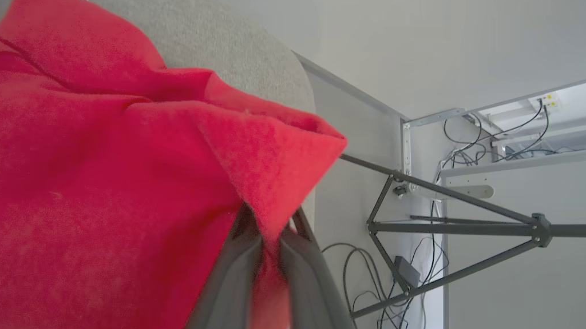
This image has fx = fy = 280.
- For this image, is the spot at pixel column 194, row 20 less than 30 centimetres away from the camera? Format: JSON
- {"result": true}
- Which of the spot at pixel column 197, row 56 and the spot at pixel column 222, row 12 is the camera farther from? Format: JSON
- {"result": "spot at pixel column 222, row 12"}
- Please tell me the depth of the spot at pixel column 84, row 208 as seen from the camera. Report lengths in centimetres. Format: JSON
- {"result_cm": 13.7}
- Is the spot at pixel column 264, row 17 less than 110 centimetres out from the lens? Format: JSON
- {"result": true}
